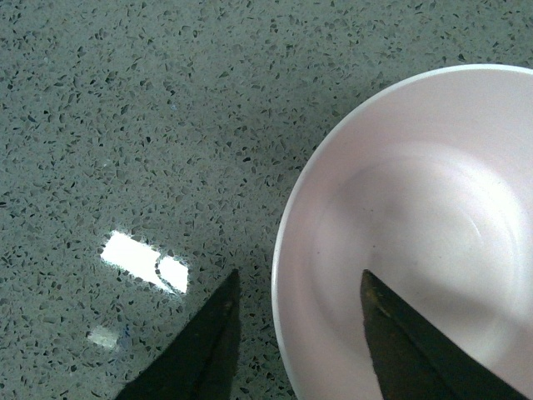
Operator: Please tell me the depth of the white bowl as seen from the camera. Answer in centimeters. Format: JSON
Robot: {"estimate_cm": 12.8}
